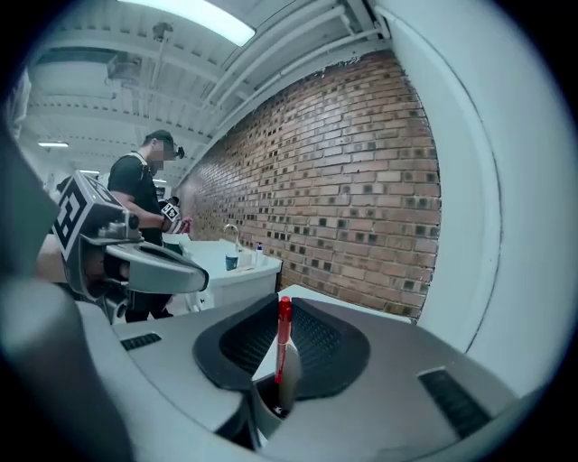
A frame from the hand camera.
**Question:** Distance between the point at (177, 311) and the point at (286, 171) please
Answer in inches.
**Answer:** They're about 64.4 inches apart.

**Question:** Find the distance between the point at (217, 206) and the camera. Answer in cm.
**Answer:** It's about 174.0 centimeters away.

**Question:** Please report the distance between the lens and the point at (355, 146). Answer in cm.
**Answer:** Estimated at 63.6 centimeters.

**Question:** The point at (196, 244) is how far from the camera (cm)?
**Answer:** It's 125.3 centimeters away.

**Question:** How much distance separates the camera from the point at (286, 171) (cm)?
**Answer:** 94.2 centimeters, roughly.

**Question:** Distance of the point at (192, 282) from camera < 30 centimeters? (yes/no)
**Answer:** Yes.

